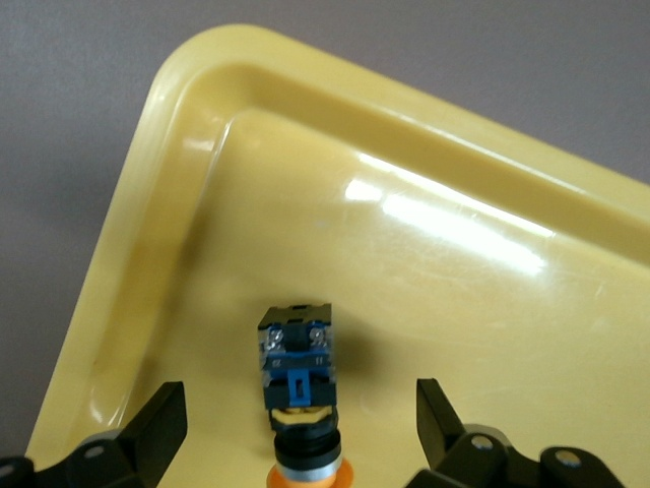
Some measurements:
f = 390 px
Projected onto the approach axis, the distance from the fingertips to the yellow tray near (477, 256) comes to 2.4cm.
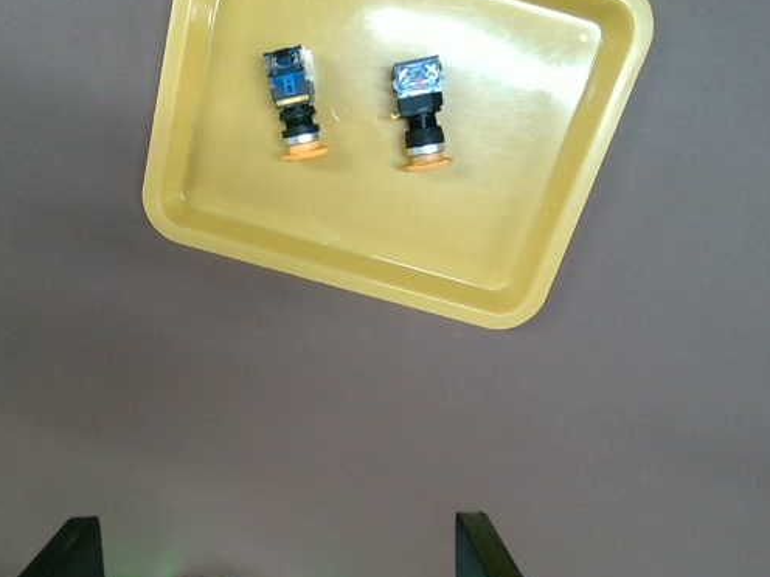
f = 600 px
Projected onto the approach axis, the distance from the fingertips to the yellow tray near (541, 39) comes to 30.0cm.
